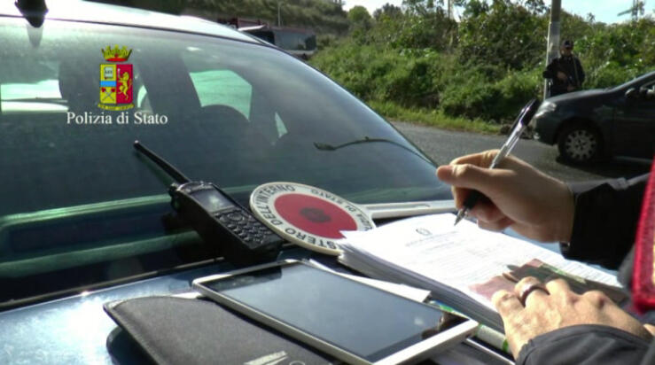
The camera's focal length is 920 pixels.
the white document at [448, 253] distance from point [41, 13] = 20.8 in
point [89, 260] distance from the pen at [502, 152] = 16.7 in
point [144, 85] distance from point [314, 229] = 11.3 in
